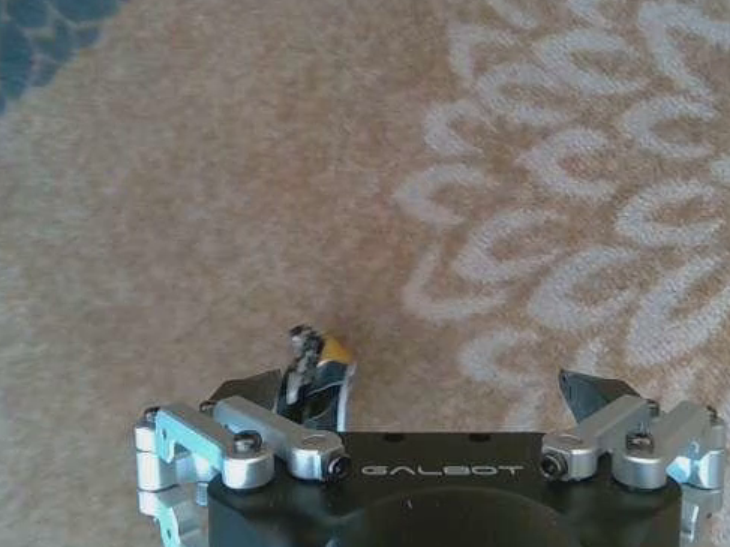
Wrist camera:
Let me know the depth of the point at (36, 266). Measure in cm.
38.8 centimetres.
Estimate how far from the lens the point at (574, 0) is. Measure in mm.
That's 328 millimetres.
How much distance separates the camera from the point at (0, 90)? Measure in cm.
I'd estimate 42.1 centimetres.
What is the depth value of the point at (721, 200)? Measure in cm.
The camera is 29.2 centimetres from the point at (721, 200).
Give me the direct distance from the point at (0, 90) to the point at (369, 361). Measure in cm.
33.1 centimetres or so.
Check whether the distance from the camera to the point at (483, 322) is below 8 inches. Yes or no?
no
